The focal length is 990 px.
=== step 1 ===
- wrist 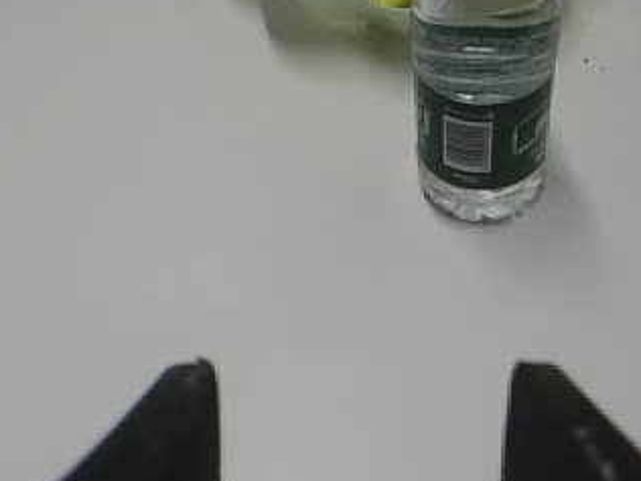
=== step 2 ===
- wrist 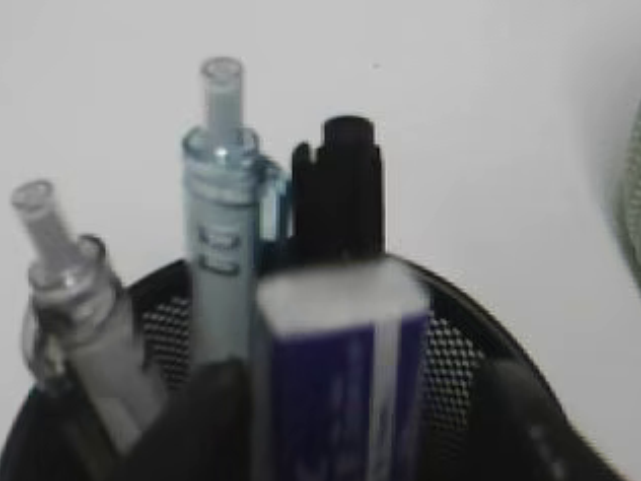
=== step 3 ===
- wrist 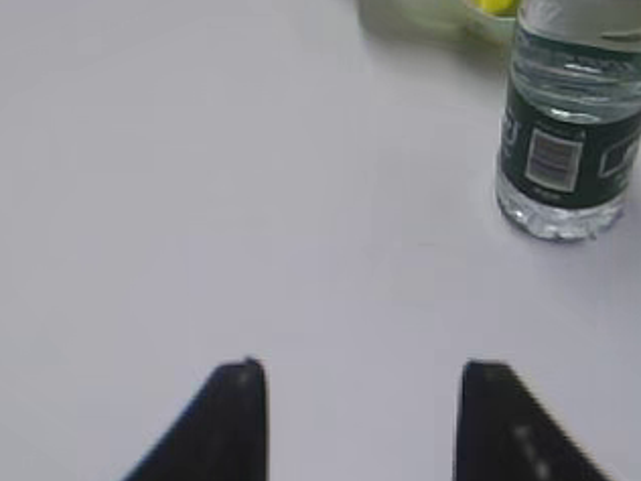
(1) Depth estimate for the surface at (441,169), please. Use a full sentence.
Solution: The estimated depth of the surface at (441,169) from the camera is 47.8 cm.
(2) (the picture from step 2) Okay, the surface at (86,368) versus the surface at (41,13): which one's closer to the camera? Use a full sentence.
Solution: When the surface at (86,368) and the surface at (41,13) are compared by distance to the camera, the closer is the surface at (86,368).
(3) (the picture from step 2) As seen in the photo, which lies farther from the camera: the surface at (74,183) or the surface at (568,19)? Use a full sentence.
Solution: Between the surface at (74,183) and the surface at (568,19), the one lying at greater depth is the surface at (568,19).
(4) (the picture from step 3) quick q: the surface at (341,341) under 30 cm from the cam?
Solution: No
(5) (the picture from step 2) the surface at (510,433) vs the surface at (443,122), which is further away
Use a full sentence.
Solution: Comparing the surface at (443,122) and the surface at (510,433), the more distant object is the surface at (443,122).
